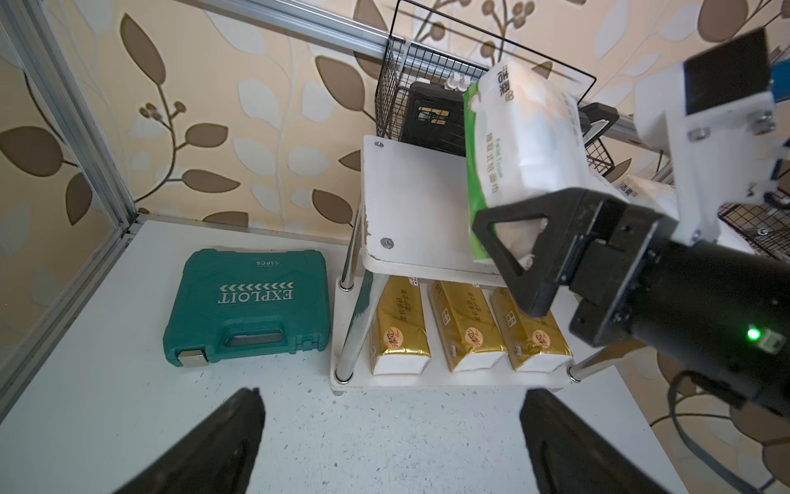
**What is the Euclidean distance from the gripper fingertips to the chrome leg near (x=374, y=282)?
(A) 16.4 centimeters
(B) 64.2 centimeters
(C) 32.5 centimeters**
A

**distance gripper fingertips→the green tool case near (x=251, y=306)?
(A) 17.0 centimeters
(B) 27.6 centimeters
(C) 45.0 centimeters**
C

